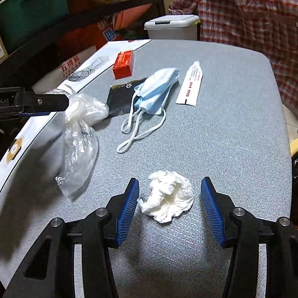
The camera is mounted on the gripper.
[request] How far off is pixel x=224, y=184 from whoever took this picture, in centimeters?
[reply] Around 13.5cm.
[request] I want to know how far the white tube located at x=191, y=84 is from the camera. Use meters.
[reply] Around 0.228m.
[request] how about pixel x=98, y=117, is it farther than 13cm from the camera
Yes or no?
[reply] Yes.
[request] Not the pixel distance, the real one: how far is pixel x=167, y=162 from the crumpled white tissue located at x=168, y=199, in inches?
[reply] I'd say 1.7in.
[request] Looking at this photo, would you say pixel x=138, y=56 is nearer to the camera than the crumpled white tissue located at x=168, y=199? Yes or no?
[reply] No.
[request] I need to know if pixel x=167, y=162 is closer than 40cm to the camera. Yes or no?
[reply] Yes.
